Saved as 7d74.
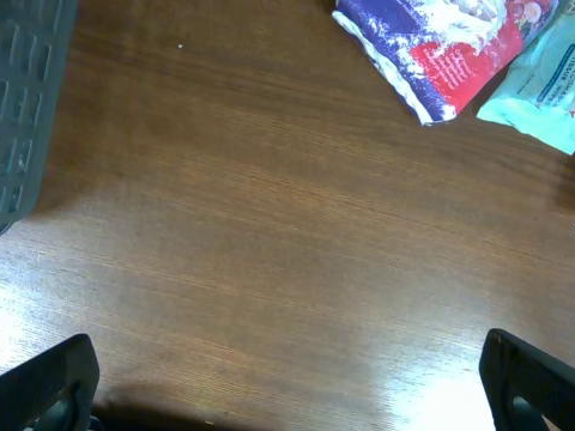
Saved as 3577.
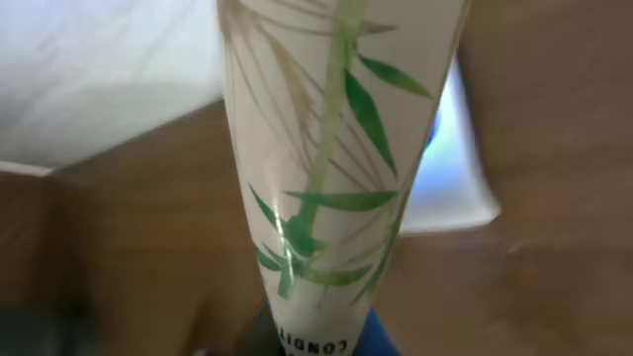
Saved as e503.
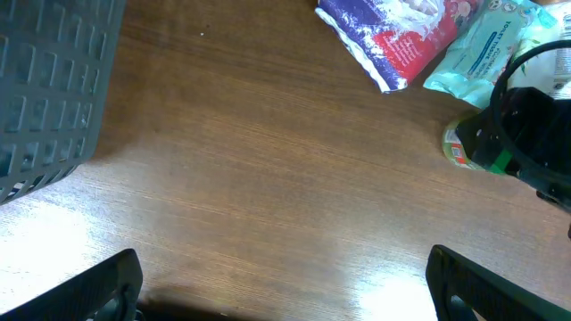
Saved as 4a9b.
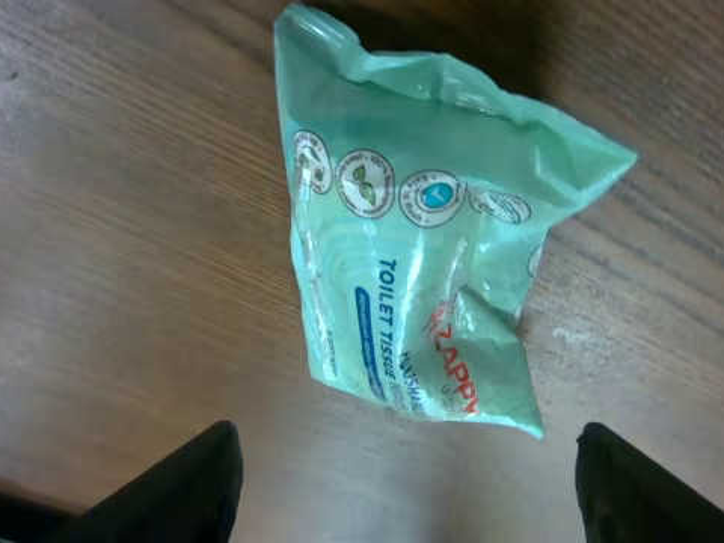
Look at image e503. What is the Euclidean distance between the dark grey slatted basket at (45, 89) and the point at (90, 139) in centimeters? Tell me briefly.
Approximately 10.9 cm.

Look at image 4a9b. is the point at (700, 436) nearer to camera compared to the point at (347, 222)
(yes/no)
no

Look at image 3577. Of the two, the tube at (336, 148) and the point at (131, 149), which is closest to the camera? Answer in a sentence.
The tube at (336, 148) is in front.

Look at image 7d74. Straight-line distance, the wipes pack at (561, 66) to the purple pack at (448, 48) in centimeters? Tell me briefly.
About 10.6 cm, straight-line.

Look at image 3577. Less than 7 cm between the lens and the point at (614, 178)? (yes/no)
no

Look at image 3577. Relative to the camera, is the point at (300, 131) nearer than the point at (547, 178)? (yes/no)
yes

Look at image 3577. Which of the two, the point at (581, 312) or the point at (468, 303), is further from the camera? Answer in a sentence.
The point at (468, 303) is the farther one.

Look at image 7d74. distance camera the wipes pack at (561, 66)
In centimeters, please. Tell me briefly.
Approximately 30.8 cm.

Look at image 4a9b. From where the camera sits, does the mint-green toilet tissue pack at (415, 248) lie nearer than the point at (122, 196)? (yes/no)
yes

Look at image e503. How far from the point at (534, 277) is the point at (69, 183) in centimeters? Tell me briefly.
Just about 61.7 cm.

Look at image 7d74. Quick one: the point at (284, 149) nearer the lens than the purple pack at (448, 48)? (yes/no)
no

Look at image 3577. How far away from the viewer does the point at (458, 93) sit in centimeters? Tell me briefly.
Somewhere near 18.0 cm.

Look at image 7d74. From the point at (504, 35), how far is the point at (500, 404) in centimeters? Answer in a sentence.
I'd say 29.1 cm.

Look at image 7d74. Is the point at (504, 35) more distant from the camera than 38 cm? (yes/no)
no

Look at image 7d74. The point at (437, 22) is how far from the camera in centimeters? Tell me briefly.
28.1 cm.

